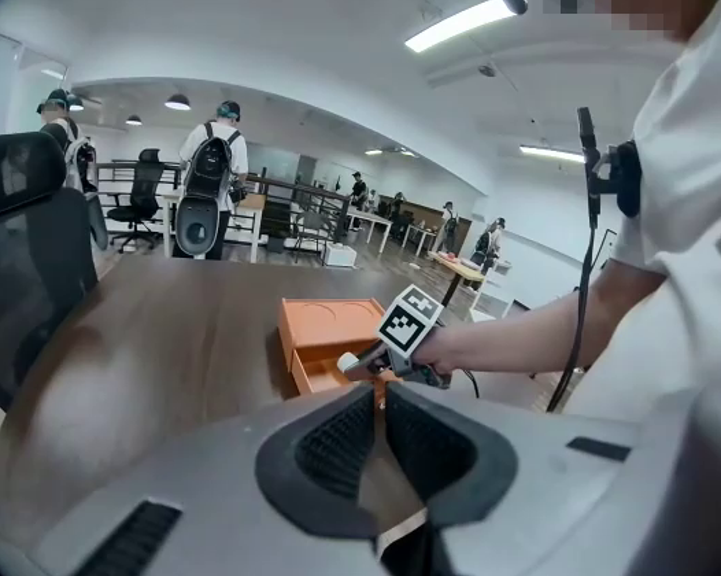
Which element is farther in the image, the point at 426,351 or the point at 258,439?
the point at 426,351

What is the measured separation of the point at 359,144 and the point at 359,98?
259.4cm

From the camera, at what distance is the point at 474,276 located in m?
1.869

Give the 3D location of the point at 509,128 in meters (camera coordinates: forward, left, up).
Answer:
(2.758, -2.804, 3.057)

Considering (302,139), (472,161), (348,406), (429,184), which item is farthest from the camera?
(429,184)

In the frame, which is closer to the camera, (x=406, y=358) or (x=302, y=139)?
(x=406, y=358)

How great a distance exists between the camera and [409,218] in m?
5.227

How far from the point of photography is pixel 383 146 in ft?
16.482

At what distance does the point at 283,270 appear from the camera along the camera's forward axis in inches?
29.48

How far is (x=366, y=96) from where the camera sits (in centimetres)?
249.2

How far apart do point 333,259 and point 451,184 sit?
13.644ft

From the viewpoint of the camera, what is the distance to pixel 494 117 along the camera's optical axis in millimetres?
2679

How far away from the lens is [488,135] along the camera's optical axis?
337.1 cm

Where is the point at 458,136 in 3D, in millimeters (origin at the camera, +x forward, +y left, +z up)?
(3382, -1981, 3121)

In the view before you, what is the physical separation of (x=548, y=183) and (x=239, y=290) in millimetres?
5578

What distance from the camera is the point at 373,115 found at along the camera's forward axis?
8.814ft

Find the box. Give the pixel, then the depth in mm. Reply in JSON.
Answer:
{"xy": [321, 321], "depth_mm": 436}

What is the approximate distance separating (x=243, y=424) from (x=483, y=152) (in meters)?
5.703
